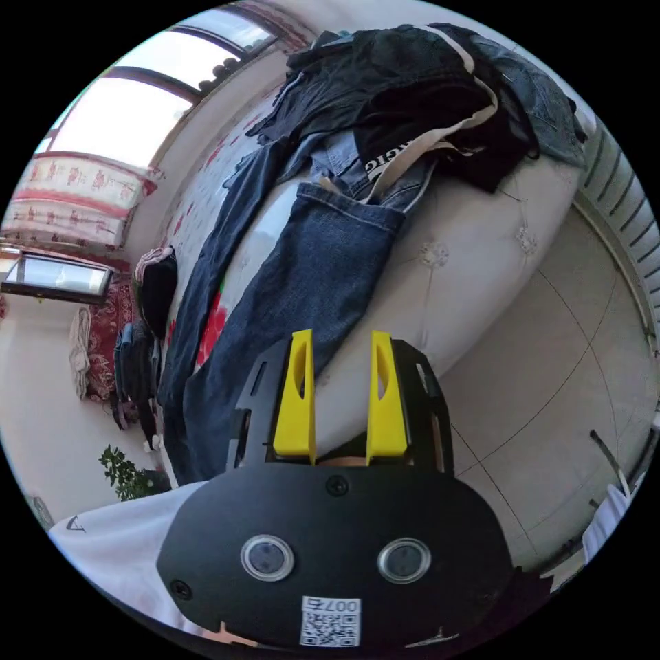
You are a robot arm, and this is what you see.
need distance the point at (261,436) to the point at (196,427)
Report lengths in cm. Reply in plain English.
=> Looks like 59.1 cm.
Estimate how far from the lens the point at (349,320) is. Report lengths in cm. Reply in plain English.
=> I'd estimate 23.7 cm.
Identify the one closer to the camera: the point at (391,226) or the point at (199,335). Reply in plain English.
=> The point at (391,226), by the look of it.
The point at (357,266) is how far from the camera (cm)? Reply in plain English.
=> I'd say 22.3 cm.
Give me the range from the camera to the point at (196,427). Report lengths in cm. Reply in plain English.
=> Close to 46.2 cm.
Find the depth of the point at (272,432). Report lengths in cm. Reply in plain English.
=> I'd estimate 6.5 cm.
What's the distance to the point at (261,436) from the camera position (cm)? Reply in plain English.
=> Close to 6.3 cm.
